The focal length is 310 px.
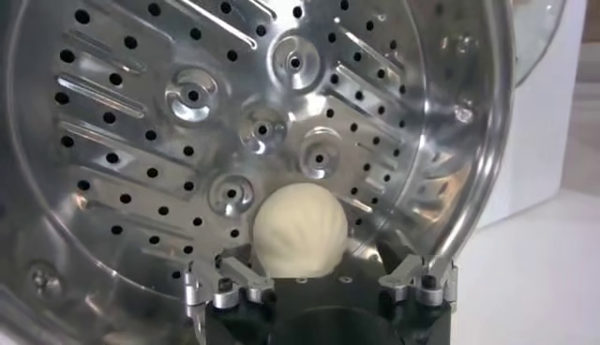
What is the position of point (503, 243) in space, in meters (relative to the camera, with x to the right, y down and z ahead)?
(0.343, 0.111, 0.521)

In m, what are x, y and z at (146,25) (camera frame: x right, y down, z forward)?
(-0.090, -0.088, 0.177)

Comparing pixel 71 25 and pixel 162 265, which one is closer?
pixel 71 25

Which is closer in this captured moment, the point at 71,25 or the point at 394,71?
the point at 71,25

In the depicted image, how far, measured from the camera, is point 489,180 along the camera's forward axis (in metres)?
0.217

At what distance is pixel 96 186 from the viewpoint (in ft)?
0.639

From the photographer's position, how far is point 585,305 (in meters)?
0.391

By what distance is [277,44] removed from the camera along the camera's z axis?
20.7 cm

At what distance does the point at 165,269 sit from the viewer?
23.1 cm

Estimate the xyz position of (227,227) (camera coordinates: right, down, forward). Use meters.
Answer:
(-0.058, 0.038, 0.239)

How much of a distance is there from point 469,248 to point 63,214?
0.558m

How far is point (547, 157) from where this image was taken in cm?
57.0

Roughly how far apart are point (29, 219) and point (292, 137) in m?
0.168

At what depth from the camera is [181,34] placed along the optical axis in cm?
18.5

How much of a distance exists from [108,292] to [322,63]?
21.4 centimetres

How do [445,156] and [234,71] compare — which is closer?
[234,71]

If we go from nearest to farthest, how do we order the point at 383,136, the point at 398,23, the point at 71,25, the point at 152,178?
the point at 71,25 → the point at 152,178 → the point at 398,23 → the point at 383,136

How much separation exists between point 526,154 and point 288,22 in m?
0.534

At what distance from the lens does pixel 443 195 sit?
239mm

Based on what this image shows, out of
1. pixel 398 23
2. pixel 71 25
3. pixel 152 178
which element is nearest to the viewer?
pixel 71 25

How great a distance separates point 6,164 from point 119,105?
6.5cm

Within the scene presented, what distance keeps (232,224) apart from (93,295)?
0.098 metres

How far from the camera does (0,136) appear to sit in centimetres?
16.3
